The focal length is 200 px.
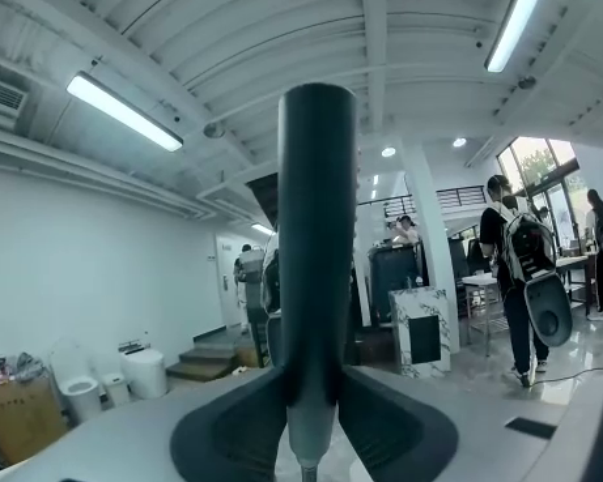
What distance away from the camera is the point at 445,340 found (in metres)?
1.599

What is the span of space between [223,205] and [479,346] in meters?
5.182

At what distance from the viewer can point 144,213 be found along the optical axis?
3.052 meters

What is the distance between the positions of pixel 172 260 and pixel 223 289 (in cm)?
159.5

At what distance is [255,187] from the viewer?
12.646 ft

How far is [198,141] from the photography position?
2.703m

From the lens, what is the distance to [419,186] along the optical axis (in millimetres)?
2468

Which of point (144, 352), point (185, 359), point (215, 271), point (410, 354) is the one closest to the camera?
point (410, 354)

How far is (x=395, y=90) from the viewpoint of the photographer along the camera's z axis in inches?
87.83

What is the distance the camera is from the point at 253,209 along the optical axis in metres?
5.048

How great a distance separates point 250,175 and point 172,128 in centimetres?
145.8

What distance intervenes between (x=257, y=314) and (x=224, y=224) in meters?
3.822

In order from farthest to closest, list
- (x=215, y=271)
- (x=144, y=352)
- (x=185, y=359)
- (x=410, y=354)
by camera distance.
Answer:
(x=215, y=271) > (x=185, y=359) > (x=144, y=352) > (x=410, y=354)

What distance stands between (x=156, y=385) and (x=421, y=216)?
4.244 metres

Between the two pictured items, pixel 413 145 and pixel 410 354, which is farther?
pixel 413 145

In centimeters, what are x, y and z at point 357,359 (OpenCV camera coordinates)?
(75.4, 160.2, 230.6)

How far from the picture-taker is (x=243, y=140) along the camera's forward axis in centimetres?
294.8

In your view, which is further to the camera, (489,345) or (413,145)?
(413,145)

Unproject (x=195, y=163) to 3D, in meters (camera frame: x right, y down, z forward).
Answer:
(-1.723, -1.287, 3.004)

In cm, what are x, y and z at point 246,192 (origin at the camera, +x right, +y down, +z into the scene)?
(-110.7, -98.8, 395.3)

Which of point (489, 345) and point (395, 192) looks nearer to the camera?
point (489, 345)

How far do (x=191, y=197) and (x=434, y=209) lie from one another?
14.139 ft

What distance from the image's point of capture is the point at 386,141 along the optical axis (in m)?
2.817
